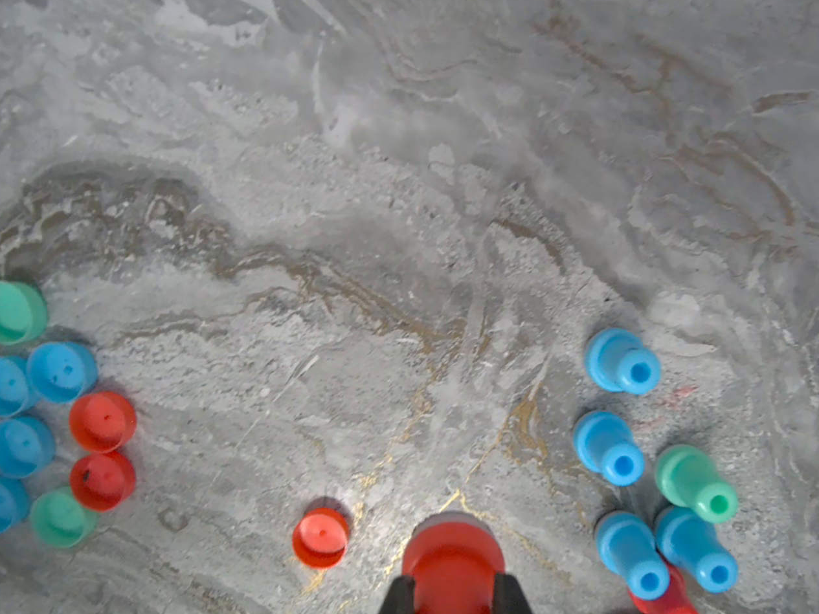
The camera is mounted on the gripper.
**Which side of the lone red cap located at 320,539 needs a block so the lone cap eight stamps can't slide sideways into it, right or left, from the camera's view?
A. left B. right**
B

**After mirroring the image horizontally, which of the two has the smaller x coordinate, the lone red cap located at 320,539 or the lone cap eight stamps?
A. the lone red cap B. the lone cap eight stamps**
B

